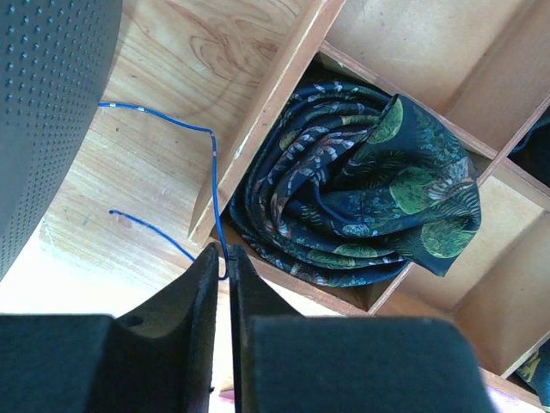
> Give me the depth of the spot at (316, 148). Reply in plain English.
The spot at (316, 148) sits about 131 millimetres away.
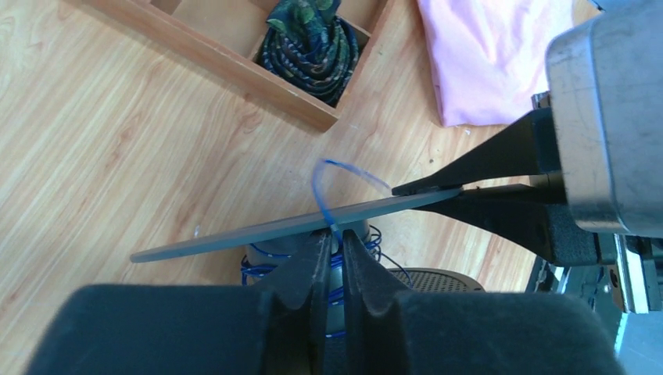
> Give me the depth of the spot at (403, 229). Reply in plain English.
The spot at (403, 229) sits about 354 millimetres away.
